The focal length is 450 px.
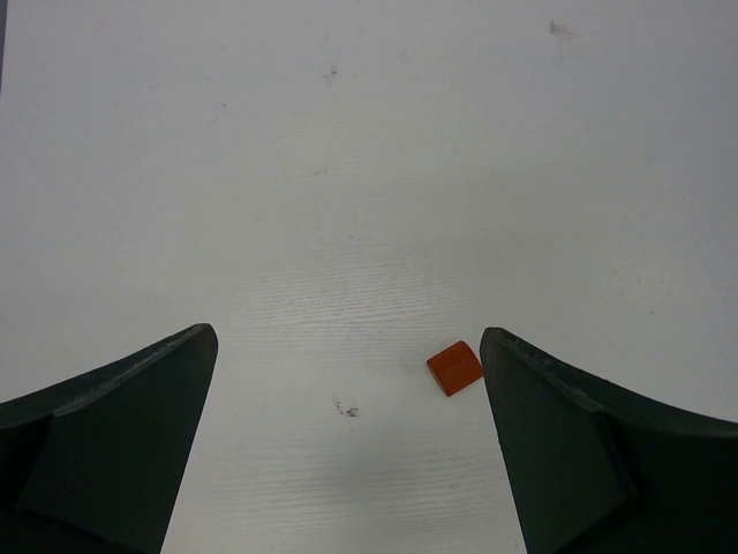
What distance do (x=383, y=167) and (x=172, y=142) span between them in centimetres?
17.4

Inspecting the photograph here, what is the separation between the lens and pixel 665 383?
31.7 cm

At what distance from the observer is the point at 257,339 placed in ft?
1.10

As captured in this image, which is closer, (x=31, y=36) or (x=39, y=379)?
(x=39, y=379)

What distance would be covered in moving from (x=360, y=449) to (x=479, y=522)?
9.4 cm

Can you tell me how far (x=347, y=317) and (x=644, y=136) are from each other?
273mm

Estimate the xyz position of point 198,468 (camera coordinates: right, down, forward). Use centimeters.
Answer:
(-11.8, 13.1, 31.9)

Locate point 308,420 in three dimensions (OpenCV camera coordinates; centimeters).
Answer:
(-4.0, 9.7, 32.2)

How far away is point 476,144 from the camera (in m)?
0.36

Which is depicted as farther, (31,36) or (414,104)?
(31,36)

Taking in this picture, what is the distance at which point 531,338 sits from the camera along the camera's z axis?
327 mm

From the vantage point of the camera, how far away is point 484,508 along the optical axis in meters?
0.31

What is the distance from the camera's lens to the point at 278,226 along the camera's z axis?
34.9 cm

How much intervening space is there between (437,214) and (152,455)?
11.02 inches

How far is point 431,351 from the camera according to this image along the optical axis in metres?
0.33

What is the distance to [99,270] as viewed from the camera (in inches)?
13.72

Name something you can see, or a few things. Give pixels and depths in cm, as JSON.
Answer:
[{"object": "small orange round-topped block", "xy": [454, 367], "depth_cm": 30.7}]

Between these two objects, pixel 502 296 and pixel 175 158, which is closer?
pixel 502 296
